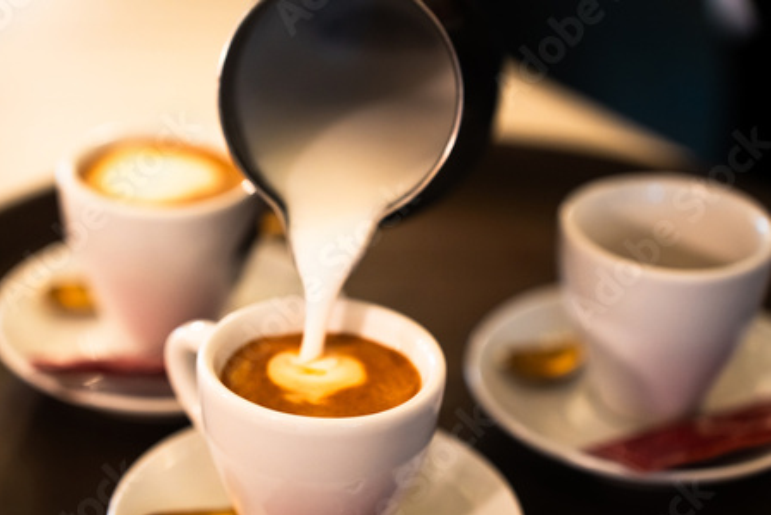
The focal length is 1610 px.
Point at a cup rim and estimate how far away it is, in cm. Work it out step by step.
Location: (315, 421)
Edges: (197, 360), (444, 376)
Apparent size = √((444 - 197)² + (376 - 360)²) = 248 px
Real size ≈ 7.5 cm
Depth = focal length × real size / apparent size = 1610 × 7.5 / 248 = 48.7 cm
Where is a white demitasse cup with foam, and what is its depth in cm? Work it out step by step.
Location: (154, 229)
Edges: (129, 130), (160, 357)
Apparent size = √((160 - 129)² + (357 - 130)²) = 229 px
Real size ≈ 8.5 cm
Depth = focal length × real size / apparent size = 1610 × 8.5 / 229 = 59.8 cm
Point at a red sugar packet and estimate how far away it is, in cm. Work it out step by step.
Location: (102, 366)
Edges: (33, 366), (164, 367)
Apparent size = √((164 - 33)² + (367 - 366)²) = 131 px
Real size ≈ 4.7 cm
Depth = focal length × real size / apparent size = 1610 × 4.7 / 131 = 57.8 cm
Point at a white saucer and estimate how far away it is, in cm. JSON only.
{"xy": [95, 336], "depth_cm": 61.9}
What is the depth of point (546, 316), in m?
0.628
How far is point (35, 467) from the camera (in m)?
0.542
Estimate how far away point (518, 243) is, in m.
0.685
